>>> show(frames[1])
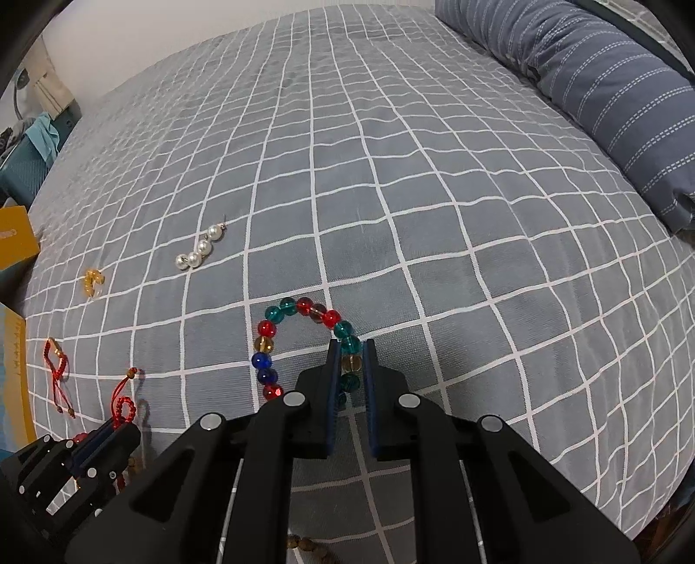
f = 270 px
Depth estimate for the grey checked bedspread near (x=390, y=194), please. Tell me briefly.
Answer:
The camera is 18.3 centimetres from the grey checked bedspread near (x=390, y=194).
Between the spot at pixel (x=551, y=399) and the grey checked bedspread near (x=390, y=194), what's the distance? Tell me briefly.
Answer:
~17.3 centimetres
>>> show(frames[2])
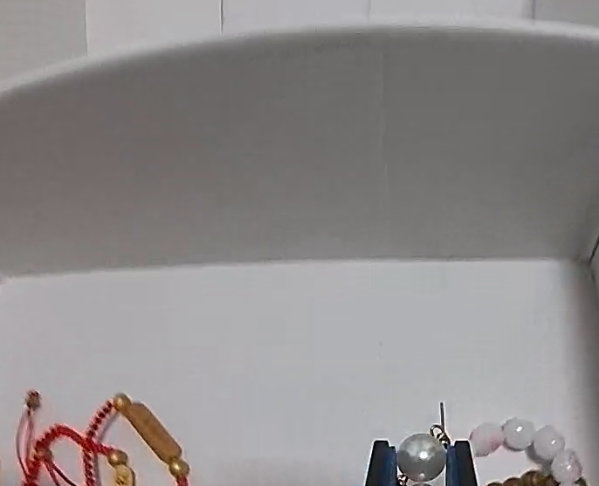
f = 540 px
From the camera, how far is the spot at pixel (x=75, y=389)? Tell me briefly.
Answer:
About 23.1 centimetres.
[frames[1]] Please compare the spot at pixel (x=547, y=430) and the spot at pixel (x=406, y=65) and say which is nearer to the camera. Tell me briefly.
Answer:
The spot at pixel (x=547, y=430).
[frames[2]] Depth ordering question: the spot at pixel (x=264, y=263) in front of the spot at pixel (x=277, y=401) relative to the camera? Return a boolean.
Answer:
false
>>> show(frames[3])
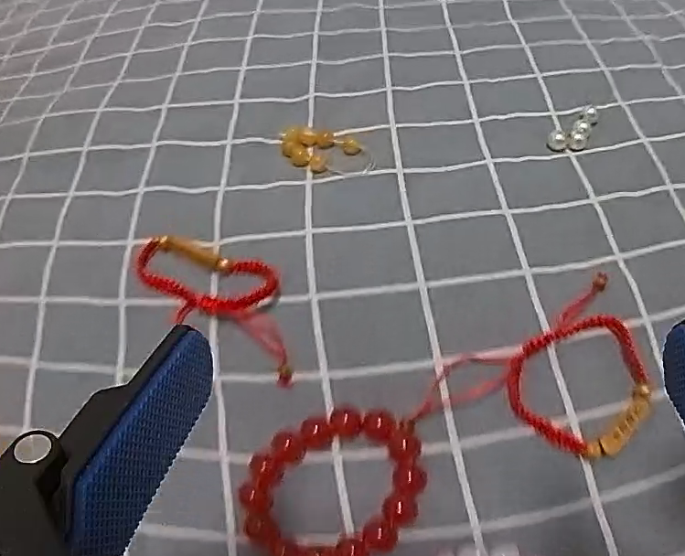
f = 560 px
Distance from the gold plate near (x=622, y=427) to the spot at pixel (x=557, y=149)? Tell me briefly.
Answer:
About 16.3 centimetres.
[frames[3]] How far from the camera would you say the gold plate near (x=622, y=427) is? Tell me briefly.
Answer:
I'd estimate 20.6 centimetres.
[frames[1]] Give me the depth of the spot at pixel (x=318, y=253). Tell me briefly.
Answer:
Roughly 16.4 centimetres from the viewpoint.
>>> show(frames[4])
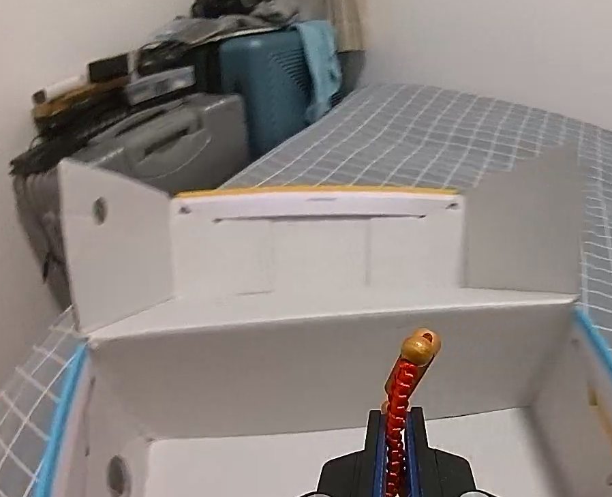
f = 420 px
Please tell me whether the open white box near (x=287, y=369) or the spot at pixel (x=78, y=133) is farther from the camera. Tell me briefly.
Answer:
The spot at pixel (x=78, y=133), it's more distant.
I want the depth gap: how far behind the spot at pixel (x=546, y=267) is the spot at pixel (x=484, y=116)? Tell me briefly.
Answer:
Just about 65.8 centimetres.
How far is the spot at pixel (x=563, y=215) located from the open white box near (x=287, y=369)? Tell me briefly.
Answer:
About 22.5 centimetres.
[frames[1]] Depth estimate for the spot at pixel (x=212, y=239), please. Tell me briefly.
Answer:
About 17.5 centimetres from the camera.
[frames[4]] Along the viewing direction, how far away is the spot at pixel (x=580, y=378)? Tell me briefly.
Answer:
Roughly 22.5 centimetres from the viewpoint.
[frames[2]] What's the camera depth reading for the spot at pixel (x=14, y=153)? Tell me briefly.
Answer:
20.3 centimetres.
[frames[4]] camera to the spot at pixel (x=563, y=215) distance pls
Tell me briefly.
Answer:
Roughly 26.5 centimetres.
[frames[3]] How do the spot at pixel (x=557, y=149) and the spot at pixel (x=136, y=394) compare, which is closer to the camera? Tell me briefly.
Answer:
The nearer one is the spot at pixel (x=136, y=394).
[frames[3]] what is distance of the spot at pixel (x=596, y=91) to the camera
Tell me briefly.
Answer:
It's 31.7 centimetres away.
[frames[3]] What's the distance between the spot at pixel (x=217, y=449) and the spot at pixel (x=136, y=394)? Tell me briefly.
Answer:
Roughly 14.9 centimetres.
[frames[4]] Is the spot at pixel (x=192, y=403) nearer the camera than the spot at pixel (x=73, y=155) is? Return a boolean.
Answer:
true
